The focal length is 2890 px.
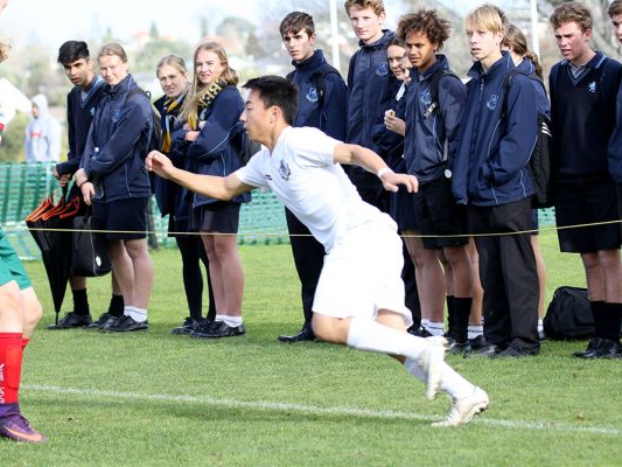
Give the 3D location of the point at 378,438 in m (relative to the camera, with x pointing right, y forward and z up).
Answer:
(0.34, 14.36, -1.02)

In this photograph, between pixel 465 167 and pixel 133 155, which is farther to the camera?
pixel 133 155

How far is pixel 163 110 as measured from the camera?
2585 cm

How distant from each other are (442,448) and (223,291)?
10673 millimetres

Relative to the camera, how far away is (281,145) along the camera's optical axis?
15.7m

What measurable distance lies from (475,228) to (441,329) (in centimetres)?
163

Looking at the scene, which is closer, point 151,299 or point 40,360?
point 40,360

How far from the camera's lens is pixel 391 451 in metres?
13.7

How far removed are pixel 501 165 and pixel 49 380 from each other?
11.2 ft

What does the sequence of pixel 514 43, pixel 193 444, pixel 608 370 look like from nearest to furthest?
pixel 193 444
pixel 608 370
pixel 514 43

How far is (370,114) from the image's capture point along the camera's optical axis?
888 inches

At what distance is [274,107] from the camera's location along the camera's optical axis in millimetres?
16032

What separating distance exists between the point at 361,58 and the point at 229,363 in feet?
10.6

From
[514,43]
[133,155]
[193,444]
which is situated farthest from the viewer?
[133,155]

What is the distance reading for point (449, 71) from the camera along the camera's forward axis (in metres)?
21.1

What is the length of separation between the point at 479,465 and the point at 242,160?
38.4ft

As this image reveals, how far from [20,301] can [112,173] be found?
394 inches

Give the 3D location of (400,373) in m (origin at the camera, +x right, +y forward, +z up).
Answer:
(0.59, 18.86, -0.91)

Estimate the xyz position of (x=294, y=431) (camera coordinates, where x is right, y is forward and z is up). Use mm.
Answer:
(-85, 14992, -1025)

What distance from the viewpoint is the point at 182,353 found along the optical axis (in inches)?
873

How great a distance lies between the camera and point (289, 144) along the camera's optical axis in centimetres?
1561

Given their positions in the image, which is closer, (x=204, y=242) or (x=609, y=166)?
(x=609, y=166)

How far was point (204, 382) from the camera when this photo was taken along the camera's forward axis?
19.0 metres
